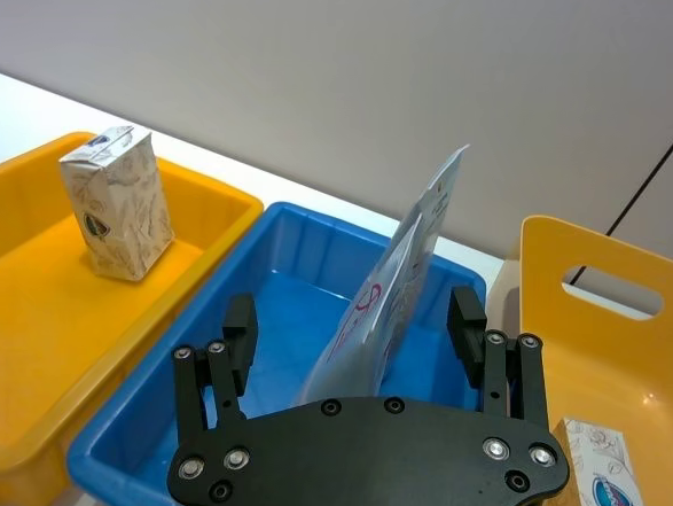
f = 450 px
viewer distance to the spot at pixel (651,293): 19 inches
closer one (the beige packet seen at (116,203), the spot at pixel (242,209)): the beige packet seen at (116,203)
the spot at pixel (99,444) distance from viewpoint: 7 inches
the spot at pixel (1,201) observed depth: 12 inches
the spot at pixel (212,56) depth (from camera): 19 inches
farther one between the spot at pixel (198,383) and the spot at pixel (560,106): the spot at pixel (560,106)
